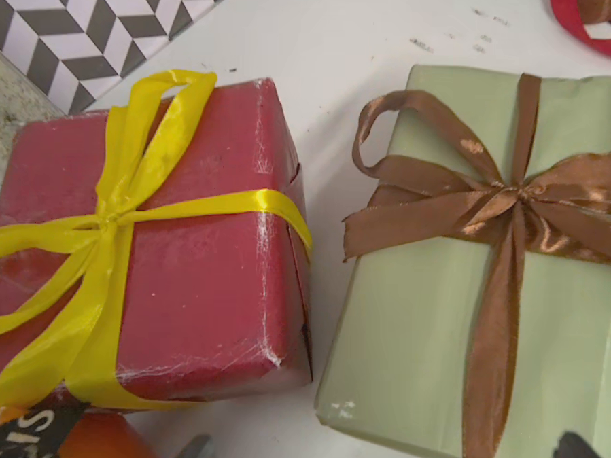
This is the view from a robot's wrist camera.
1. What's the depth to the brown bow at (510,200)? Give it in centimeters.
From where the picture was taken, the brown bow at (510,200) is about 18.5 cm away.
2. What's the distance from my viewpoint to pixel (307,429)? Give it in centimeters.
The depth of pixel (307,429) is 24.0 cm.
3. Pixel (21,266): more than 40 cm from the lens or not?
nope
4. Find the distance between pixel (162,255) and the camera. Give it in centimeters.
The distance between the lens and pixel (162,255) is 20.0 cm.
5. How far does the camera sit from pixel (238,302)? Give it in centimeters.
Pixel (238,302) is at a depth of 18.7 cm.
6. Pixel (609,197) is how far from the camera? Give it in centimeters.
In this image, the depth of pixel (609,197) is roughly 17.8 cm.
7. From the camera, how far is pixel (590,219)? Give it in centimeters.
Seen from the camera, pixel (590,219) lies at a depth of 17.5 cm.
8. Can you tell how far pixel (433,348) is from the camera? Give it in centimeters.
The distance between the lens and pixel (433,348) is 18.1 cm.
